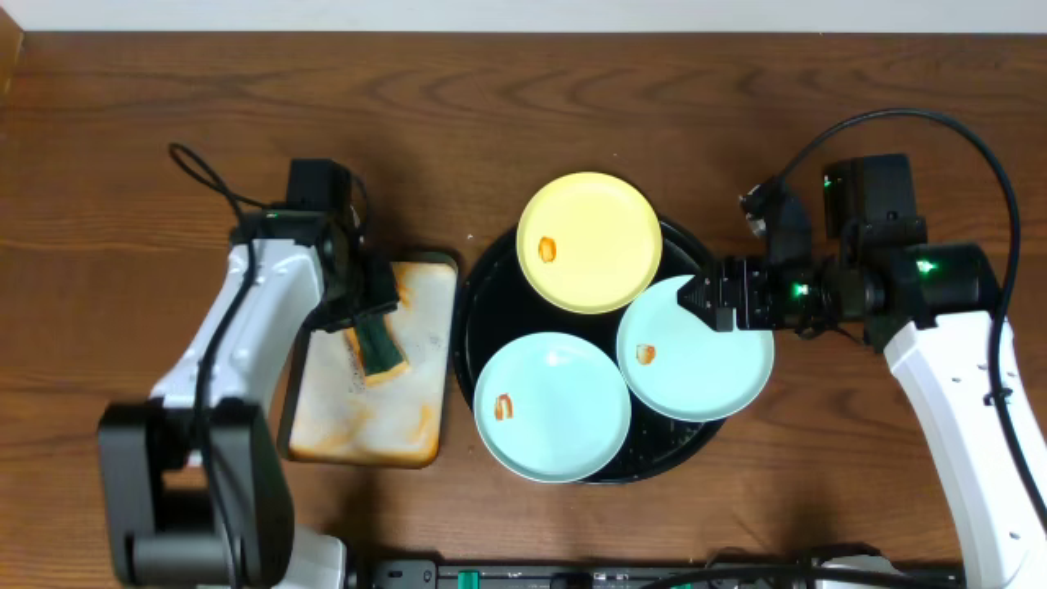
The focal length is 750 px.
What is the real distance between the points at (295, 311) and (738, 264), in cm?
36.9
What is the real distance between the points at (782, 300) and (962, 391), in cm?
19.4
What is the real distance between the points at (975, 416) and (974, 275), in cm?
9.8
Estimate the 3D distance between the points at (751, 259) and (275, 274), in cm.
38.9
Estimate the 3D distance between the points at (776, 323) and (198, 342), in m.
0.462
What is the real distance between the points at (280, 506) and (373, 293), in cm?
32.6
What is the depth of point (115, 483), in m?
0.435
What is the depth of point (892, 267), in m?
0.493
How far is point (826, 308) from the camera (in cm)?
59.9
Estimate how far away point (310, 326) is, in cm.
77.9
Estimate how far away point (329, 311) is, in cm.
78.0
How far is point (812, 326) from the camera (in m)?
0.674
